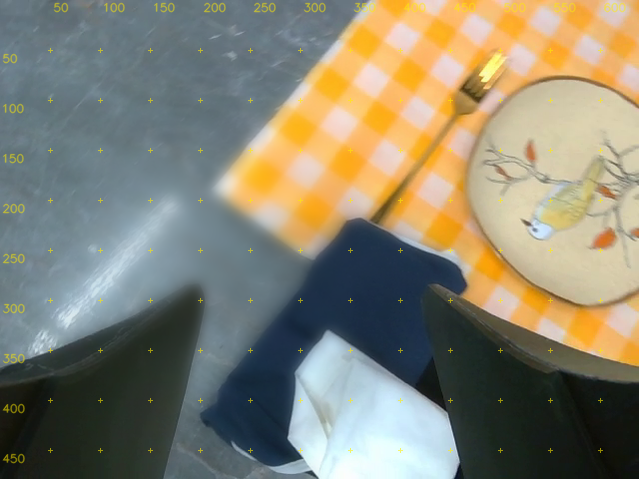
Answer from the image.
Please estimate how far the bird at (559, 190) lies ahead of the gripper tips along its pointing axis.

6.8 inches

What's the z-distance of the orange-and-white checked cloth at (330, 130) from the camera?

13.2 inches

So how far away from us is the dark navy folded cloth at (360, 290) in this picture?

11.5 inches

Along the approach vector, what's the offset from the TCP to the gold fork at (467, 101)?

9.5 inches

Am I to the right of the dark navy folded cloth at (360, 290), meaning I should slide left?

no

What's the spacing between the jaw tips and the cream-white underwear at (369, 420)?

6.2 inches

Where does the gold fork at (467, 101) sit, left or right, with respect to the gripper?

right

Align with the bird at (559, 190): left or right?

right

